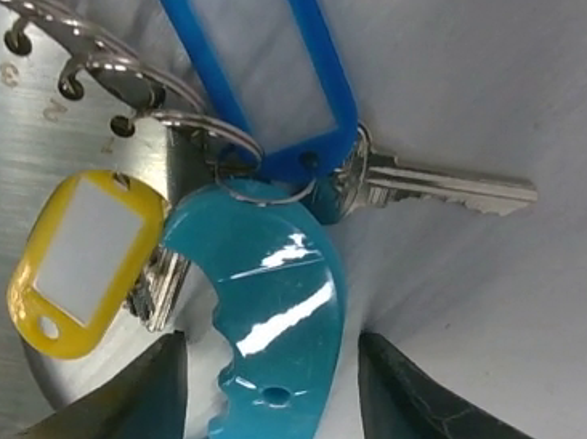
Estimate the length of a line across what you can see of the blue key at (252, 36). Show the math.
Real span ≈ 2.2 cm
Endpoints: (194, 66), (317, 4)
Span in pixels = √((317 - 194)² + (66 - 4)²) = 138 px
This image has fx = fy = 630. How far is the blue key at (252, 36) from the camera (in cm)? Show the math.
Distance from the camera = focal length × real span / span in pixels = 630 × 2.2 / 138 = 10.0 cm
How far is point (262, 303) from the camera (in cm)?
12.4
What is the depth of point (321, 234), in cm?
11.4
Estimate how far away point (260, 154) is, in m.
0.111
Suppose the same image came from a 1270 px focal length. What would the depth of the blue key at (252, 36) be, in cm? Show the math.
Distance from the camera = focal length × real span / span in pixels = 1270 × 2.2 / 138 = 20.2 cm
